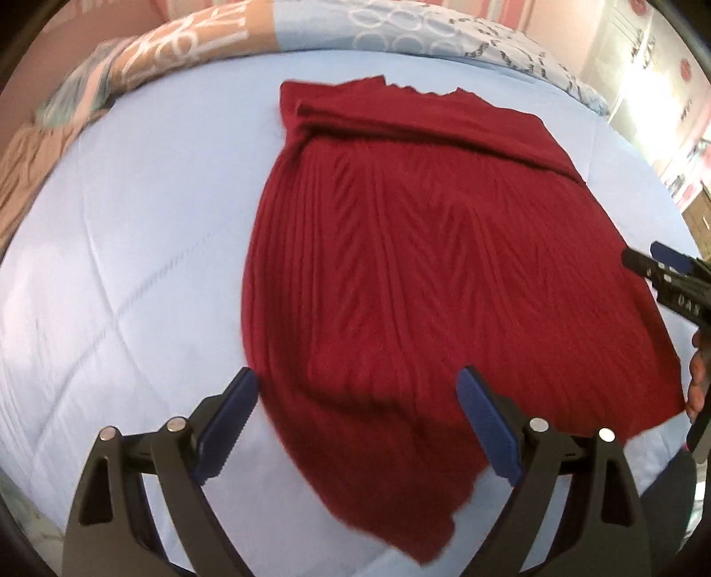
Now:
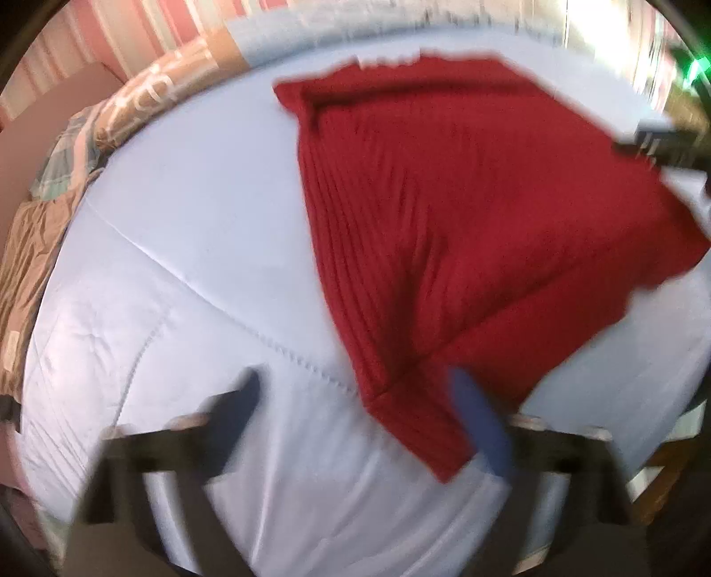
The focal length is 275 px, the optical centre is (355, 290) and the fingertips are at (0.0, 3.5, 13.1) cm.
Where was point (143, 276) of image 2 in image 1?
[85, 284]
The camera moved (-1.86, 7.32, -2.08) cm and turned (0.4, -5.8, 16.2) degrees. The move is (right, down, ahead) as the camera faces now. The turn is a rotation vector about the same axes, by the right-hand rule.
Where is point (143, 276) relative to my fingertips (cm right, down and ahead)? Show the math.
Match in image 1: (85, 284)
Lens distortion: too large to triangulate
Estimated depth: about 19.6 cm
Right of the camera: about -19.5 cm
Down from the camera: about -1.3 cm
Offset = (right, down, depth) - fingertips = (-19.5, -1.3, 19.6) - (0.0, 3.5, 13.1) = (-19.5, -4.8, 6.5) cm
Between the fingers? no
